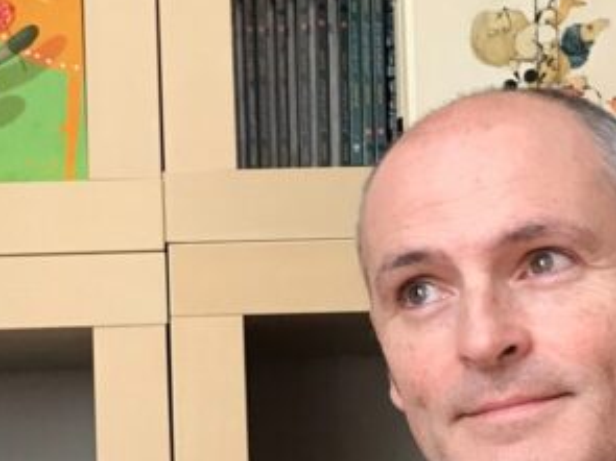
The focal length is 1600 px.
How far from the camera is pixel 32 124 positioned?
140 centimetres

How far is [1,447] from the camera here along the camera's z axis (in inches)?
68.8

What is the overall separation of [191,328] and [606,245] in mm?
362

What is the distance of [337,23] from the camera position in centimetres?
152

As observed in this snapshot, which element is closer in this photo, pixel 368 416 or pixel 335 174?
pixel 335 174

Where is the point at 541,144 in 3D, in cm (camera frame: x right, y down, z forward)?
(18, -6, 123)

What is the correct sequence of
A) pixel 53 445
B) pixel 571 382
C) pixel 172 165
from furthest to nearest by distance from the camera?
pixel 53 445 > pixel 172 165 > pixel 571 382

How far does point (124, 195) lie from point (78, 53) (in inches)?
5.6

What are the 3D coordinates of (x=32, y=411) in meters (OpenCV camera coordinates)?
(-0.31, 0.20, 1.76)

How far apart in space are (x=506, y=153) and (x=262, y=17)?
394mm

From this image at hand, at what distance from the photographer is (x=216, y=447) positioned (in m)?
1.33

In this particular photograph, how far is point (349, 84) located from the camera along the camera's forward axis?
1.51m

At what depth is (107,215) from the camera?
4.48 ft

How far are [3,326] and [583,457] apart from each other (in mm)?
498

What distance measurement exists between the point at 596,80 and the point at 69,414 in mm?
691

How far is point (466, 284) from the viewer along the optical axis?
1195 millimetres

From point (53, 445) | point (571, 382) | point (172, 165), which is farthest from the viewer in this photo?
point (53, 445)

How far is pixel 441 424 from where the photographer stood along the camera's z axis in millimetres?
1192

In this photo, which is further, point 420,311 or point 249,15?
point 249,15

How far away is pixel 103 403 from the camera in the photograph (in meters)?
1.33

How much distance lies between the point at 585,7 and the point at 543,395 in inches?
17.5

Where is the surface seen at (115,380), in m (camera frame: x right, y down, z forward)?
(-0.16, 0.13, 1.34)
